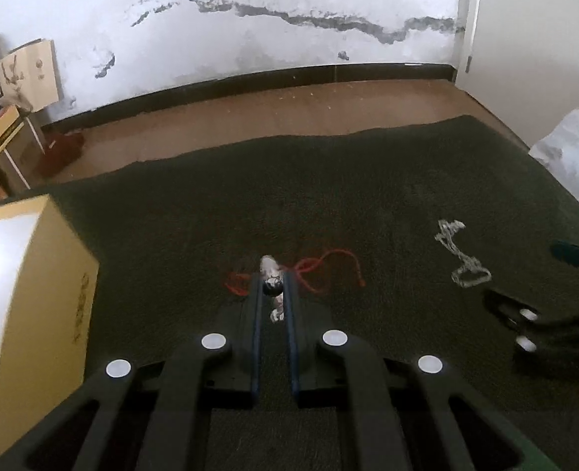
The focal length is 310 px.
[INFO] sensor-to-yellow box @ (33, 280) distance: 7 in
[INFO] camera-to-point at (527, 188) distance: 14 in
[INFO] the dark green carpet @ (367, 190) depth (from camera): 14 in
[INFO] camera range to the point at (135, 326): 10 in
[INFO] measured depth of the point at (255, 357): 3 in
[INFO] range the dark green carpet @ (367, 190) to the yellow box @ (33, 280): 14 in
